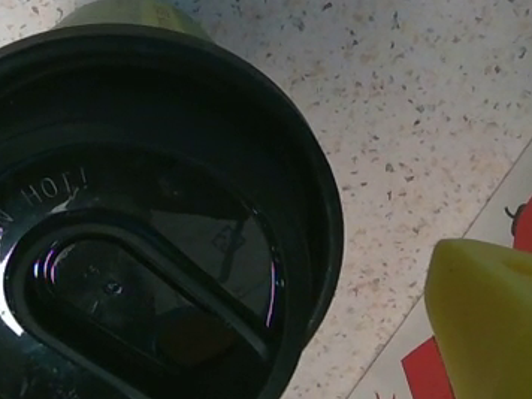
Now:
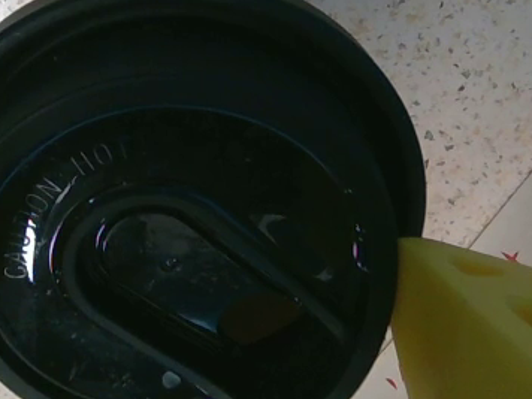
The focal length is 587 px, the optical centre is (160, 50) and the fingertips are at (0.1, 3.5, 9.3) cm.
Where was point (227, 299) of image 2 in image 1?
[165, 320]
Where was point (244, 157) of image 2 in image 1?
[172, 191]
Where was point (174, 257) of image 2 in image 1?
[115, 281]
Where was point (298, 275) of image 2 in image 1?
[225, 299]
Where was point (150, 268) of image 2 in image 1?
[93, 290]
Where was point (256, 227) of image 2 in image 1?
[185, 255]
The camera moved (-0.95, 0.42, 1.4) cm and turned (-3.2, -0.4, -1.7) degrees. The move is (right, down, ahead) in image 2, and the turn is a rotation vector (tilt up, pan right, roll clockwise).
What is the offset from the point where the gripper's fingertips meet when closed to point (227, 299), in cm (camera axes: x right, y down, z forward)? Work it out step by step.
In image 1: (165, 320)
Lens distortion: small
With the camera's turn undone = (165, 320) rotated by (3.2, 0.4, 1.7) degrees = (162, 281)
Shift in x = 162 - 227 = -65 px
Pixels from centre = 162 - 160 = 2 px
Depth = (focal length · move right - pixels from centre · move ahead) / shift = (587 · (-0.95) - 2 · 1.4) / (-65) = (-557.65 - 2.8) / (-65) = -560.45 / (-65) = 8.6 cm
Right of the camera = (x - centre x) · depth / focal length = (227 - 160) · 8.6 / 587 = 1.0 cm
Down from the camera = (y - centre y) · depth / focal length = (299 - 50) · 8.6 / 587 = 3.6 cm
From the fingertips = (right, down, depth) - fingertips = (1.0, 3.6, 8.6) - (0.1, 3.5, 9.3) = (0.9, 0.1, -0.7) cm
Would closing now pinch that exact spot? yes
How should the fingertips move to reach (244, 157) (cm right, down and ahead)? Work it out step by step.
In image 1: (172, 191)
Lens distortion: small
With the camera's turn undone = (172, 191) rotated by (3.2, 0.4, 1.7) degrees = (172, 157)
Shift in x = 172 - 244 = -72 px
Pixels from centre = 172 - 160 = 12 px
Depth = (focal length · move right - pixels from centre · move ahead) / shift = (587 · (-0.95) - 12 · 1.4) / (-72) = (-557.65 - 16.8) / (-72) = -574.45 / (-72) = 8.0 cm
Right of the camera = (x - centre x) · depth / focal length = (244 - 160) · 8.0 / 587 = 1.1 cm
Down from the camera = (y - centre y) · depth / focal length = (157 - 50) · 8.0 / 587 = 1.5 cm
From the fingertips = (right, down, depth) - fingertips = (1.1, 1.5, 8.0) - (0.1, 3.5, 9.3) = (1.0, -2.0, -1.3) cm
Would closing now pinch that exact spot? no
